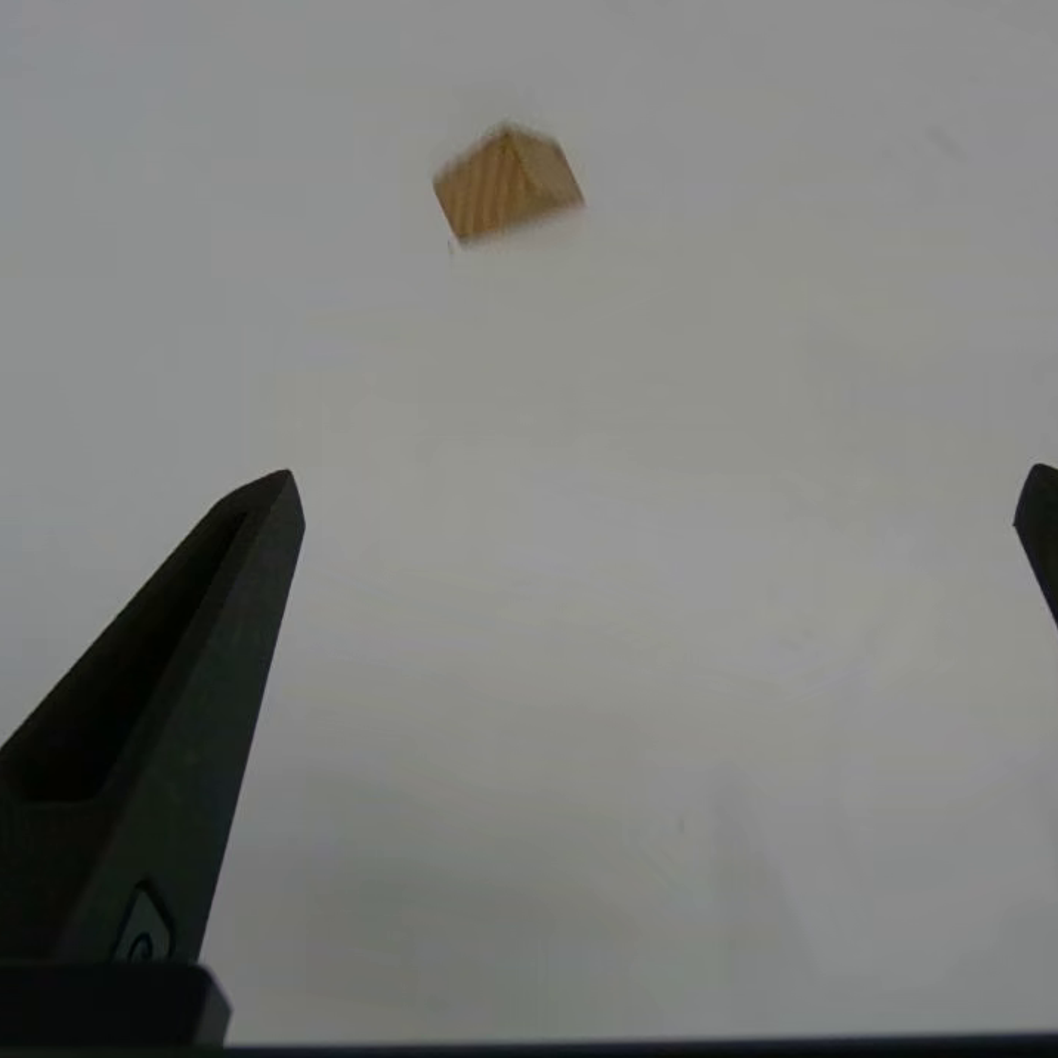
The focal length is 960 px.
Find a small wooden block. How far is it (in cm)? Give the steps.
Pixel: (507, 183)
Edges: (439, 198), (564, 158)
Apparent size = √((564 − 439)² + (198 − 158)²) = 131 px
Actual size ≈ 4.5 cm
Depth = focal length × actual size ÷ apparent size = 960 × 4.5 ÷ 131 = 33.0 cm
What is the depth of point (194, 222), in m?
0.308
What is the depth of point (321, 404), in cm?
30.9
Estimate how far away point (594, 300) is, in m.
0.333
